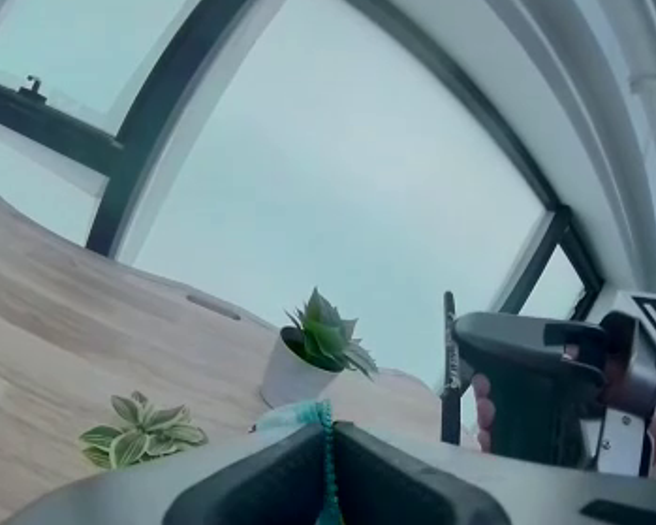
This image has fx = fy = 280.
In this picture, how far from the camera is the surface at (166, 273)? Answer: Approx. 86.0 centimeters
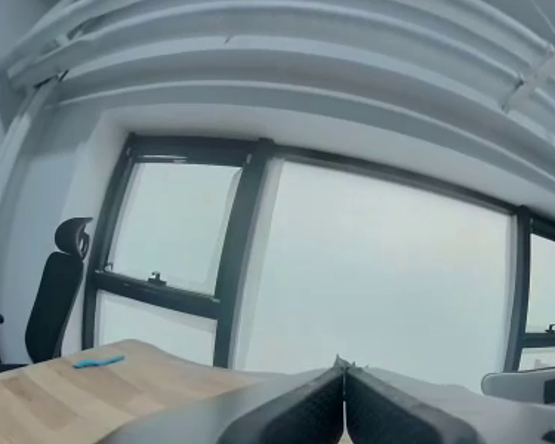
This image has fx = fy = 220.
In this picture, how far from the camera is the surface at (280, 222)? Answer: Approx. 118.5 centimeters
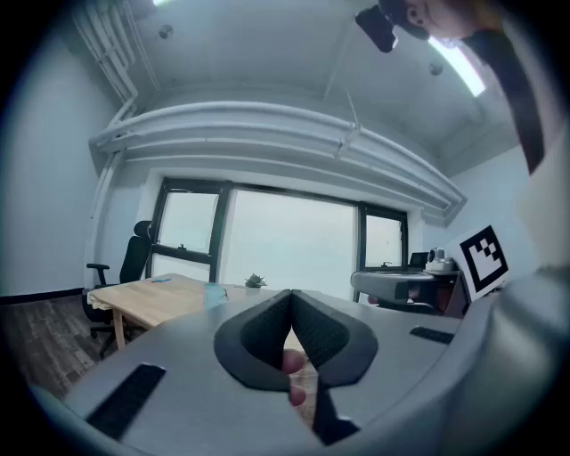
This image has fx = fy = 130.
In this picture, how far from the camera is the surface at (318, 223)? Answer: Approx. 158.5 centimeters
